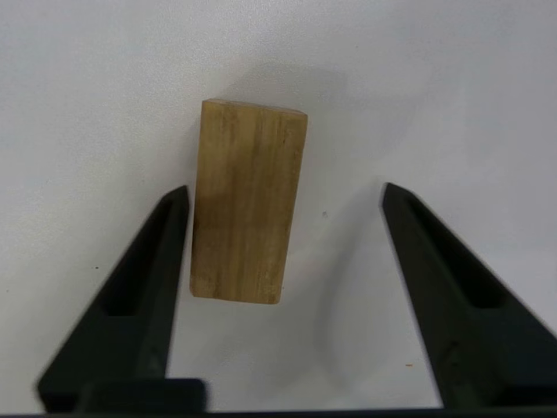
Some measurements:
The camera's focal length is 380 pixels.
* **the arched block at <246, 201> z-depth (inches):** 4.3
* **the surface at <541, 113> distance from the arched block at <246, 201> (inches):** 4.5
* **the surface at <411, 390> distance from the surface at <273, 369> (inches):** 2.6
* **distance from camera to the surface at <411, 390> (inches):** 6.9
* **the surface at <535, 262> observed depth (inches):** 6.2
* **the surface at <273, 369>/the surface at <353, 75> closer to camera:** surface at <353, 75>
